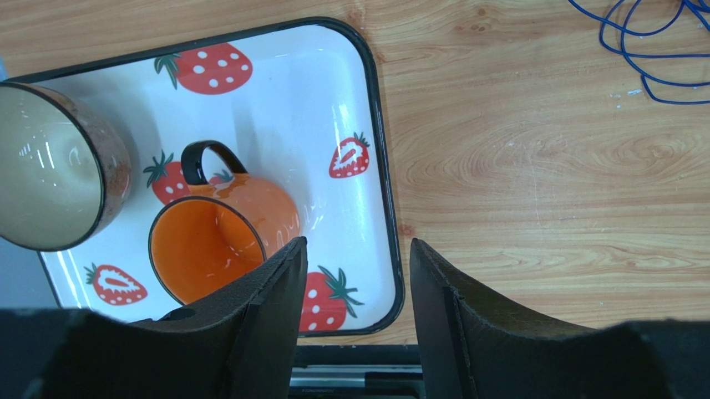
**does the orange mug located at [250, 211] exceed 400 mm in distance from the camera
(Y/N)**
N.

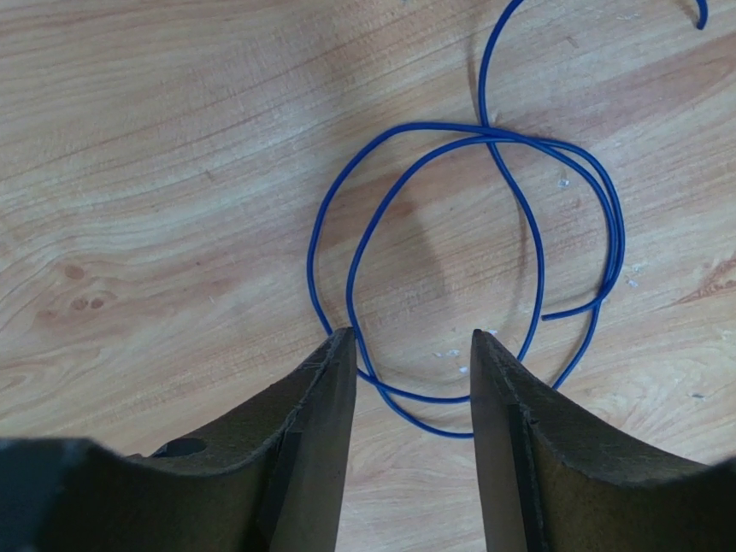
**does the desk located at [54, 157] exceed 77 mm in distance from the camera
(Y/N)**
Y.

